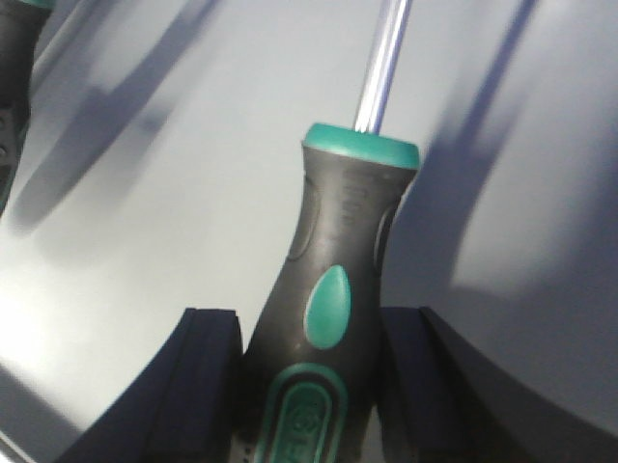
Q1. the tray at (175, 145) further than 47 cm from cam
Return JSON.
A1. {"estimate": false}

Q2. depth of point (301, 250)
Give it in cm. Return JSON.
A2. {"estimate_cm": 9.9}

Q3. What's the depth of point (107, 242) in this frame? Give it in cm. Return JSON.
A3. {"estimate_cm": 21.4}

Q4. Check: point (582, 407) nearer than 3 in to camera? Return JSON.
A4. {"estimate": false}

